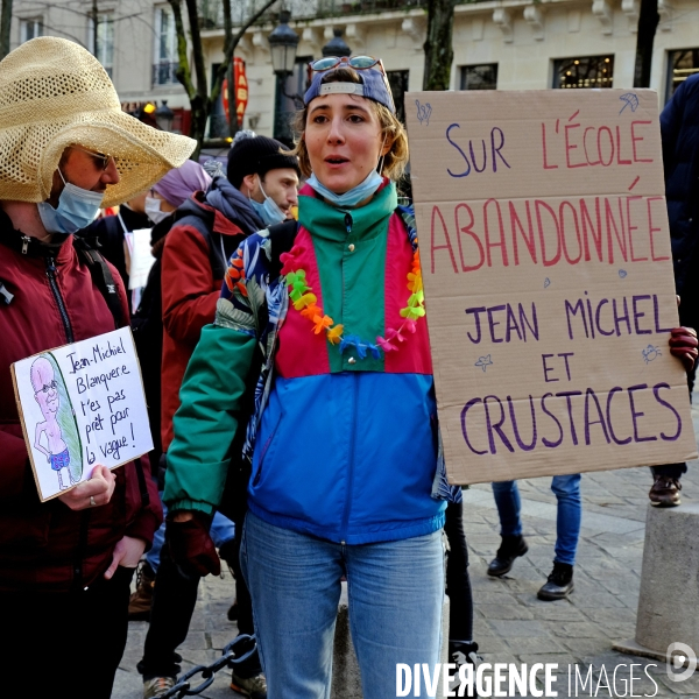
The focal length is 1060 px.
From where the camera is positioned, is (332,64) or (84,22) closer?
(332,64)

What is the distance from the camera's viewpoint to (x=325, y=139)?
8.67ft

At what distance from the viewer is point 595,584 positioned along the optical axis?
5.42 m

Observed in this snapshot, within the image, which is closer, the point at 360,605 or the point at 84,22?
the point at 360,605

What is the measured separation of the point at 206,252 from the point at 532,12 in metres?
22.7

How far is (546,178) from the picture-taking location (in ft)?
8.46

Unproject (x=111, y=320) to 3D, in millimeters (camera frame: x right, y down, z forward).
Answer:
(-598, -72, 2654)

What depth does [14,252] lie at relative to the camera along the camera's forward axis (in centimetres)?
244

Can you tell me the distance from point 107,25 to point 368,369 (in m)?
33.1

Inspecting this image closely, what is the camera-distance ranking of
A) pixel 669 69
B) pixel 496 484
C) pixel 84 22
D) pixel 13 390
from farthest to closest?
pixel 84 22, pixel 669 69, pixel 496 484, pixel 13 390

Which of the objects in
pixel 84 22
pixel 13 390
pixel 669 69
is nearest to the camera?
pixel 13 390

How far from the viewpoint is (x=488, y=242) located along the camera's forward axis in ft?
8.28

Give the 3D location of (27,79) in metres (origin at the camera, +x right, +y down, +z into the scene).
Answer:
(-0.76, -0.63, 2.49)

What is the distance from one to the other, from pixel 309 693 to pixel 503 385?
915mm

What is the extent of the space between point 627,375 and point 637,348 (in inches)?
2.9

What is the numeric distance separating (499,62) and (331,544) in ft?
81.6

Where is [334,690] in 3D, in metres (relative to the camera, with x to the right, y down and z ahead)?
(-0.05, 1.16, 3.60)

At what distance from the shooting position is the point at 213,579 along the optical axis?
5461 mm

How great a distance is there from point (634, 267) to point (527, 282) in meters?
0.29

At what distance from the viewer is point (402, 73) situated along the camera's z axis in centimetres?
2803

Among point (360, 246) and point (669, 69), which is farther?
point (669, 69)

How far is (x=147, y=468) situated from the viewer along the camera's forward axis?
9.14 feet

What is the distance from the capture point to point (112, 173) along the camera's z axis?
2652 millimetres
